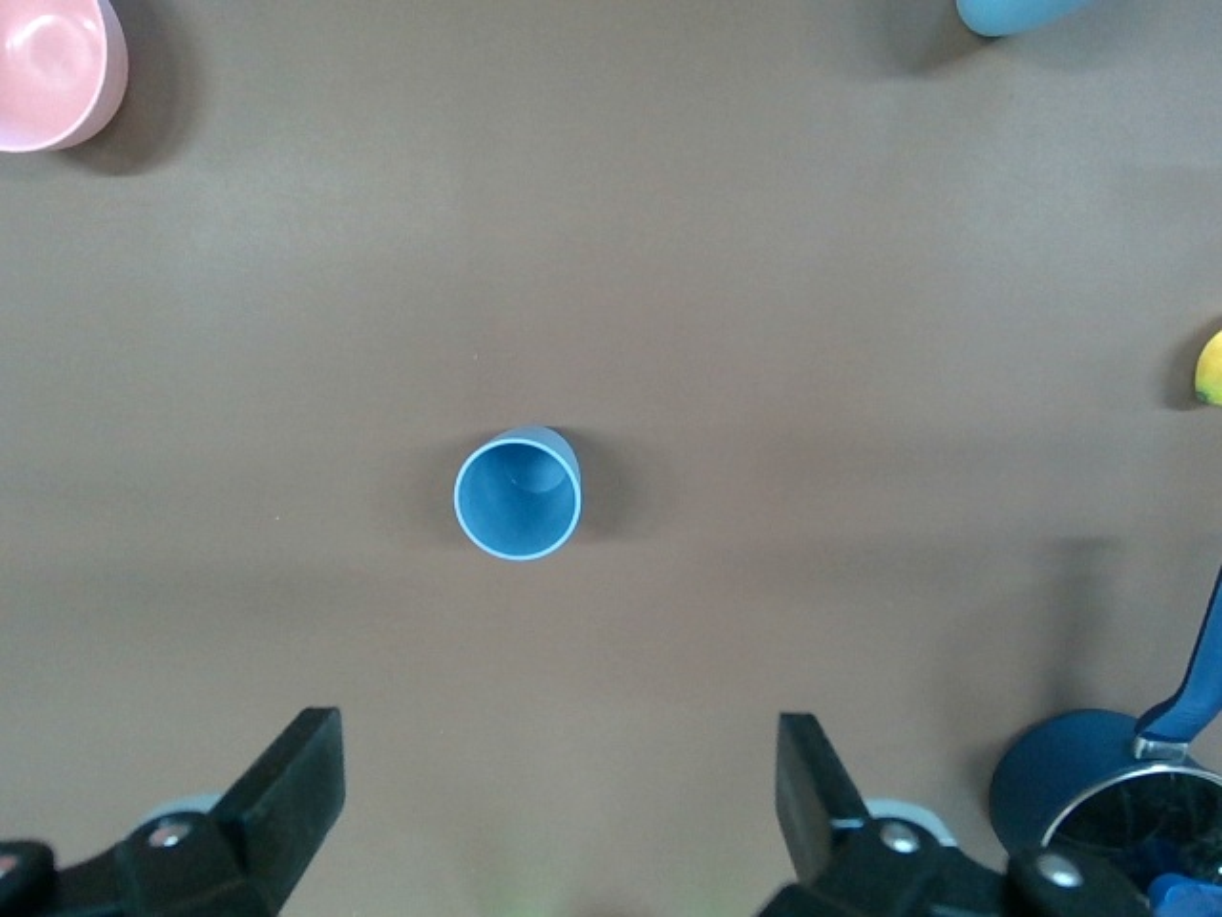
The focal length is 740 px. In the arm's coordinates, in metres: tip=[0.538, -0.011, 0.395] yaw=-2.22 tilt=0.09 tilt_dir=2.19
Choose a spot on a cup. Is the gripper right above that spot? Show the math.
Cup: at (520, 482)
Spot straight below the gripper: (610, 434)
Error right in the image ≈ -0.068 m
Error up in the image ≈ -0.036 m
Image right, in the arm's axes = (cos(yaw), sin(yaw)) = (cos(-2.22), sin(-2.22)) = (-0.605, -0.797)
Image up, in the arm's axes = (-sin(yaw), cos(yaw)) = (0.797, -0.605)
Move = error right × image right + error up × image up = -0.068 × (-0.605, -0.797) + (-0.036) × (0.797, -0.605) = (0.012, 0.076) m
New position = tip + move = (0.538, -0.011) + (0.012, 0.076) = (0.550, 0.065) m
Distance to move = √(0.012² + 0.076²) = 0.077 m
Lined up (within 0.02 m)? 0.077 ≥ 0.02, so no
